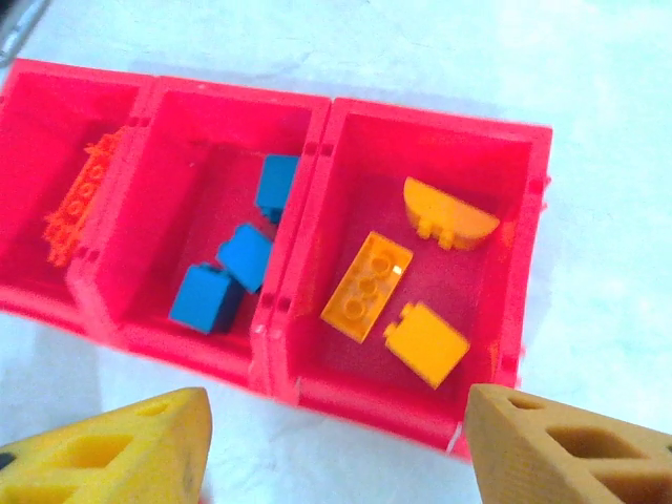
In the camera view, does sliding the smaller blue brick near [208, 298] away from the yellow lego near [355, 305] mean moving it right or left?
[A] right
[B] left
B
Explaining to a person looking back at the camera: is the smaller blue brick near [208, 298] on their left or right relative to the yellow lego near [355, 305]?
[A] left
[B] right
B
